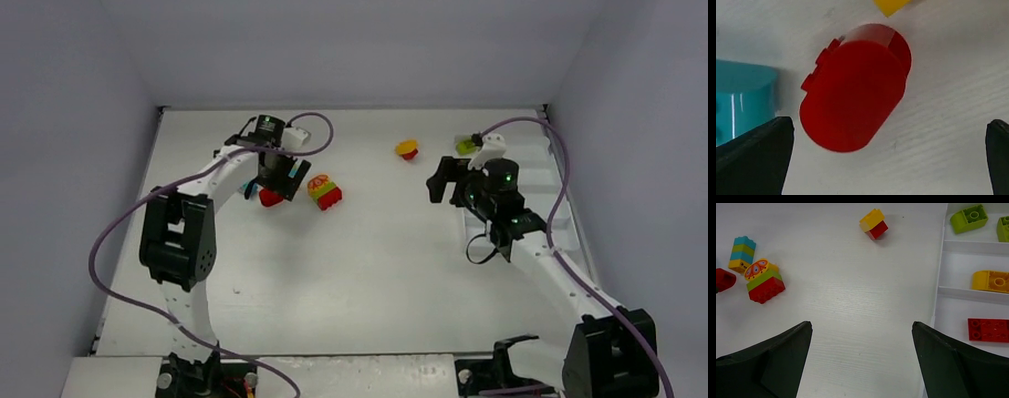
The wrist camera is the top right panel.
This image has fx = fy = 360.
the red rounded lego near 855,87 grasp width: 0.04 metres
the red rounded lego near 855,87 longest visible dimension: 0.07 metres
